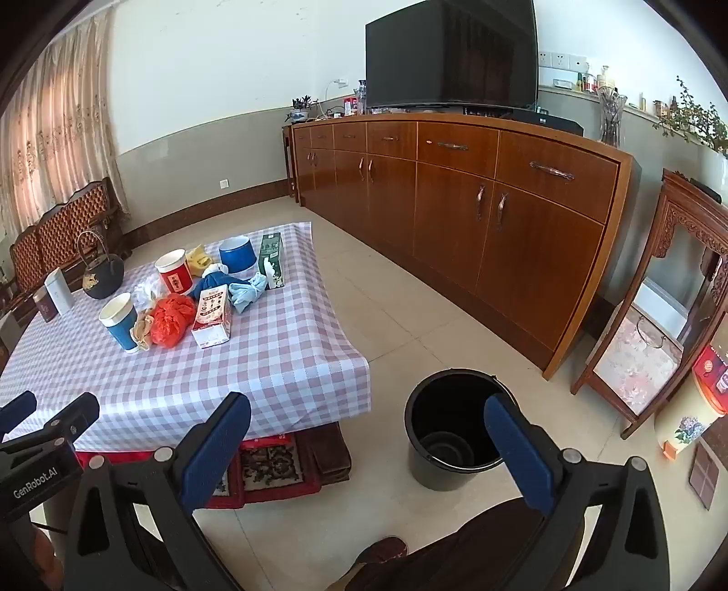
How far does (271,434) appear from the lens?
0.386 meters

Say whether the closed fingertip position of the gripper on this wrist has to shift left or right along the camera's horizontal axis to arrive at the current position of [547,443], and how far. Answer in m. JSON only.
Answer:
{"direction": "right", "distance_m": 0.057}

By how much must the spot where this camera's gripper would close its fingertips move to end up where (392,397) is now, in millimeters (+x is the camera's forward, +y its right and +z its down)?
(686, 77, 218)

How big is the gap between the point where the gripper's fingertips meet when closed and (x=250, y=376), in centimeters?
24.2

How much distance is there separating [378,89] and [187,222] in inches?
85.32

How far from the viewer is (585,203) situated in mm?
517

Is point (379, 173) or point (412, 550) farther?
point (379, 173)

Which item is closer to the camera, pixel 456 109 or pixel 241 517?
pixel 241 517

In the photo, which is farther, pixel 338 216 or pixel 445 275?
pixel 338 216

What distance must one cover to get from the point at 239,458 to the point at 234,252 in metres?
0.466

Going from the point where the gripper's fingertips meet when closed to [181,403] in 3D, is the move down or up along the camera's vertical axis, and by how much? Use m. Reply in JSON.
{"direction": "down", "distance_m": 0.082}

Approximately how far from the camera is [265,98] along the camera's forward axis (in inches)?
78.83

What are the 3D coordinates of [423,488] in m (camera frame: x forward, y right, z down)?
(0.588, 0.142, 0.436)

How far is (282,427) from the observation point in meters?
0.375

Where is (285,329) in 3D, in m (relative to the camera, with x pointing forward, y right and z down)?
(0.384, -0.115, 0.023)

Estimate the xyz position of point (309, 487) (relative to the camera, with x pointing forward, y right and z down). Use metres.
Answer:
(0.513, -0.124, 0.378)

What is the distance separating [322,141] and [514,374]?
1740 mm

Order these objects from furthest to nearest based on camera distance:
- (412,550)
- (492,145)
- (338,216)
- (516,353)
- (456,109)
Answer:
(338,216) > (456,109) > (516,353) > (492,145) > (412,550)

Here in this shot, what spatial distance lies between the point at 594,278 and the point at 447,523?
0.736m

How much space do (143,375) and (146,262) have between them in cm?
212.5

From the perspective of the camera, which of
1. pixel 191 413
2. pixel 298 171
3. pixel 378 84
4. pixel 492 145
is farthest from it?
pixel 298 171

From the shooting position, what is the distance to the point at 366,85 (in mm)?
1390

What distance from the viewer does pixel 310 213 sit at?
2.169 meters

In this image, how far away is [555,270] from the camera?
2.232ft

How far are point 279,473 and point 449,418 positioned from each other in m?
0.440

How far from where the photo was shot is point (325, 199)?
1.889 m

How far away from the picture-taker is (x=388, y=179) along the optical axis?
1.199 m
